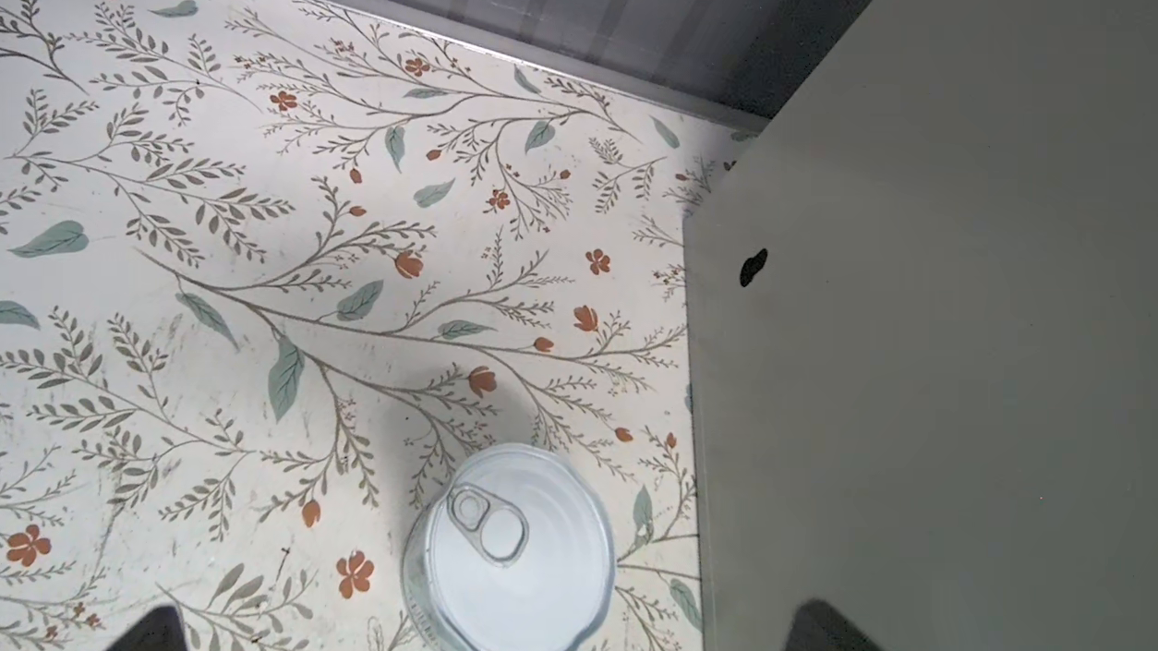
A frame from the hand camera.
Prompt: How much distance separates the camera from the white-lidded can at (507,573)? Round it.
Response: 0.23 m

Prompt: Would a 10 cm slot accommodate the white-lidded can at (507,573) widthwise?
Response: Yes

